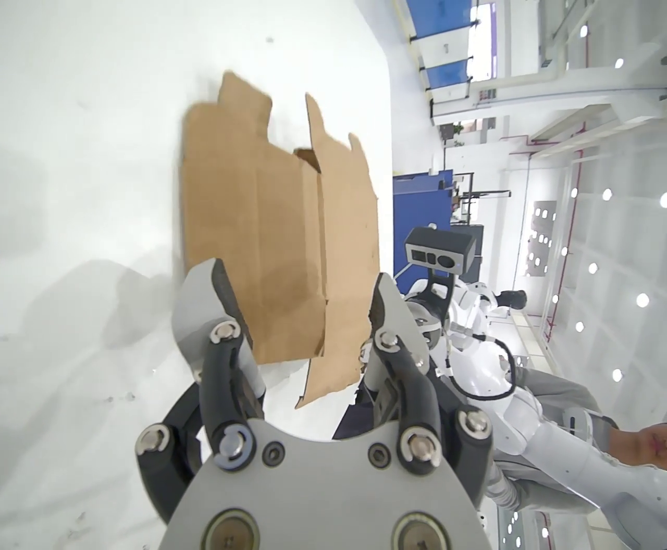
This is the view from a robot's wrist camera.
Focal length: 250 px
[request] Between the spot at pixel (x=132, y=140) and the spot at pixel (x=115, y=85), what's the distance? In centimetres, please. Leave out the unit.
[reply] 2.3
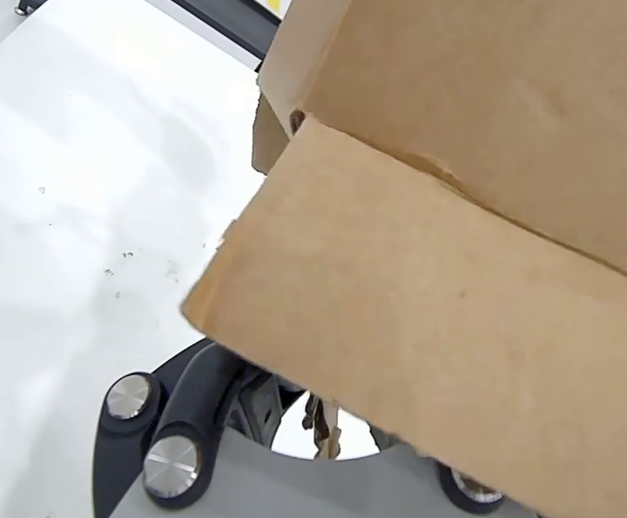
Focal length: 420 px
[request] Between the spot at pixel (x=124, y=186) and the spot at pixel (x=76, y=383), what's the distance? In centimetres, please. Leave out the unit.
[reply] 15.5
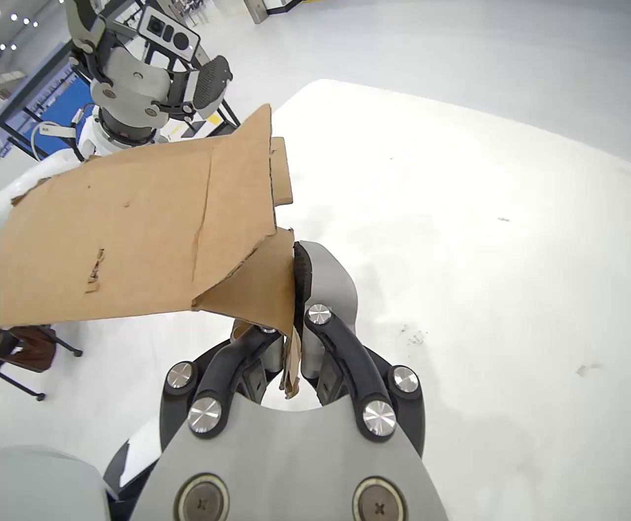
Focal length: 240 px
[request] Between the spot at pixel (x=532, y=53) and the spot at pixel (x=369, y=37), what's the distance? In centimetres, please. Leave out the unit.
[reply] 132.8
